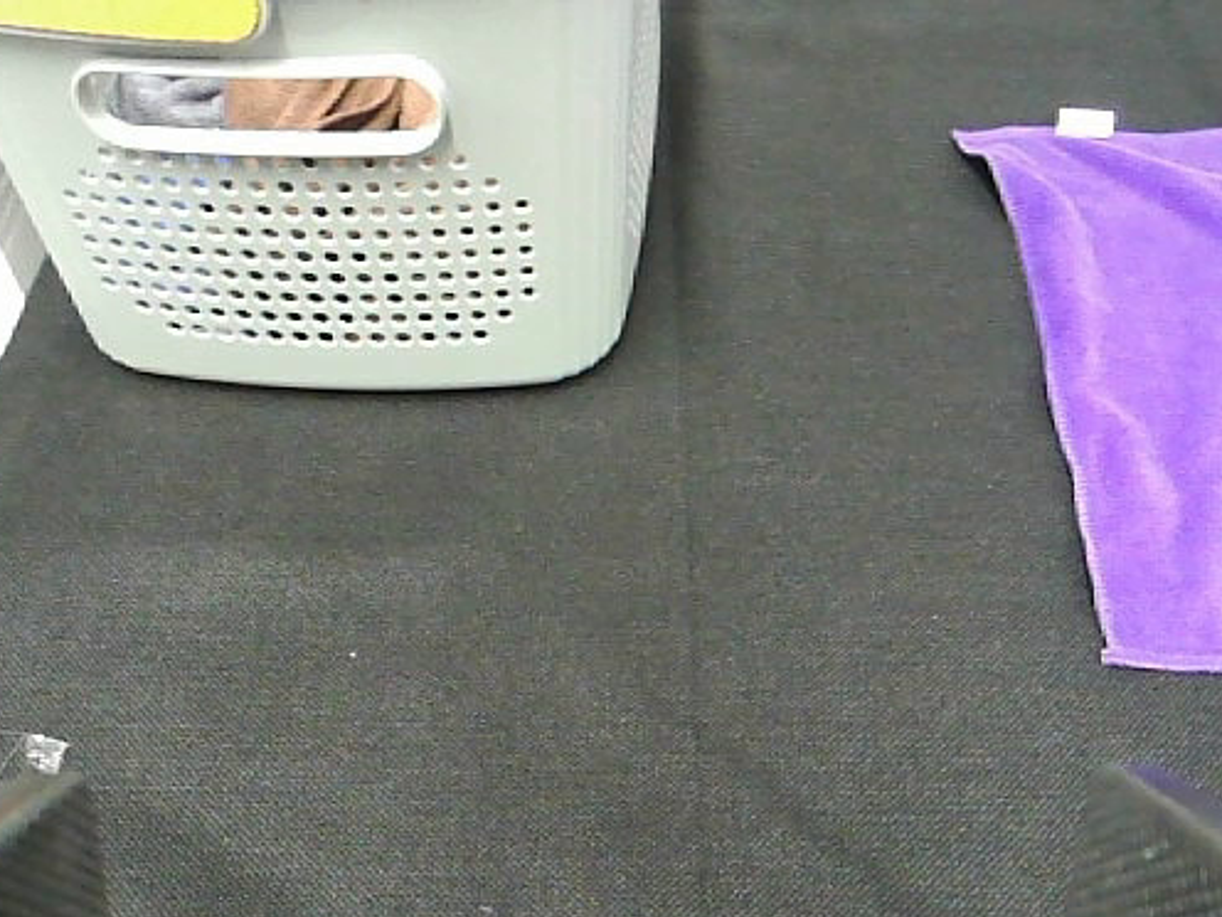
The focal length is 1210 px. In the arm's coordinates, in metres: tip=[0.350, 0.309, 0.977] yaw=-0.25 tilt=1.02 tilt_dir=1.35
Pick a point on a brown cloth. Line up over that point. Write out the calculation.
Brown cloth: at (262, 104)
Going straight down, the gripper lands: below the picture
Offset right in the picture ≈ -0.107 m
Offset up in the picture ≈ 0.301 m
Picture right, in the arm's axes = (cos(yaw), sin(yaw)) = (cos(-0.25), sin(-0.25)) = (0.969, -0.247)
Picture up, in the arm's axes = (-sin(yaw), cos(yaw)) = (0.247, 0.969)
Move = offset right × picture right + offset up × picture up = -0.107 × (0.969, -0.247) + 0.301 × (0.247, 0.969) = (-0.029, 0.318) m
New position = tip + move = (0.350, 0.309) + (-0.029, 0.318) = (0.321, 0.627) m
Length of the move = √((-0.029)² + 0.318²) = 0.319 m
Lined up already (within 0.02 m)? 0.319 ≥ 0.02, so no
